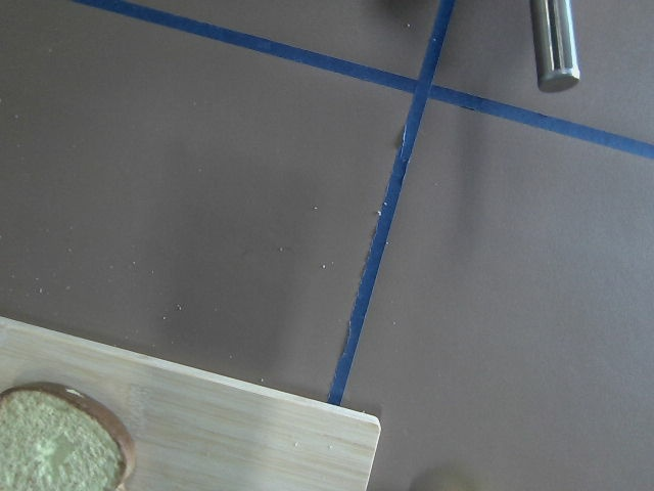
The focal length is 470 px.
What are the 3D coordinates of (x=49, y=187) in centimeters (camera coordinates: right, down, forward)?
(-21.0, -4.2, 35.6)

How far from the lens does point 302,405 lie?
340 millimetres

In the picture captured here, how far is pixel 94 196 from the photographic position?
355mm

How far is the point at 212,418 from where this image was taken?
1.116 ft

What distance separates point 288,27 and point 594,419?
36.9 centimetres

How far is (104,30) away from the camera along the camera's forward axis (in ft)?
1.165

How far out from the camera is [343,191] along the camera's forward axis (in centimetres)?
35.1

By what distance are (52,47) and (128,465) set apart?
12.42 inches

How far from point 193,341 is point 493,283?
22.7 centimetres

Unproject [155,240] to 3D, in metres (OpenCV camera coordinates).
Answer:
(-0.129, -0.002, 0.354)

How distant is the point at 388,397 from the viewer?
350mm

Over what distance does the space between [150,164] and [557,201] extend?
303 millimetres

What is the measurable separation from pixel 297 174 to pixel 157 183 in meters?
0.105

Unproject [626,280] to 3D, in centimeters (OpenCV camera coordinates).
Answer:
(22.0, 2.7, 34.7)

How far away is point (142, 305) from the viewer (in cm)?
35.5

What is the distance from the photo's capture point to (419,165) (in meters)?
0.350

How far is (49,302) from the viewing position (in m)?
0.356

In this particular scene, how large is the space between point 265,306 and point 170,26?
22.1 centimetres
